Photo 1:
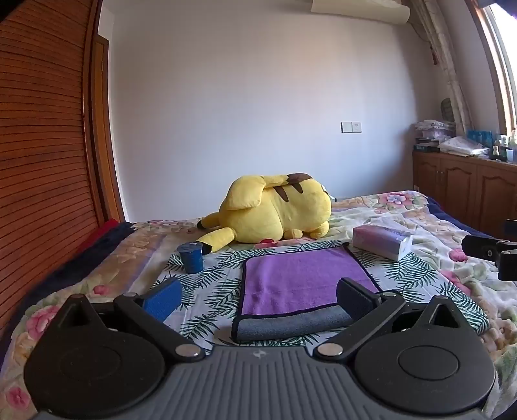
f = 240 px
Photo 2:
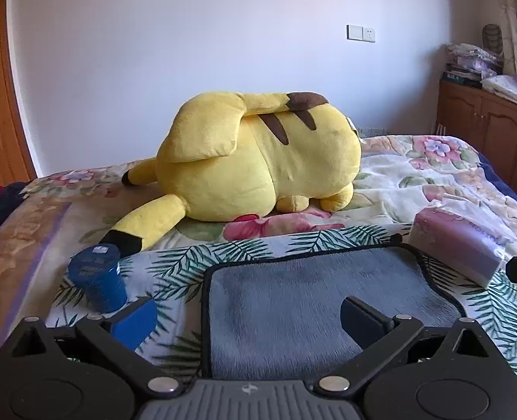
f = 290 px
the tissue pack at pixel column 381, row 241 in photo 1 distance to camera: 56 centimeters
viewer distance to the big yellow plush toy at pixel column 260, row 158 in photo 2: 49 centimeters
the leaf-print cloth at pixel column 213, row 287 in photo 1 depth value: 52 centimeters
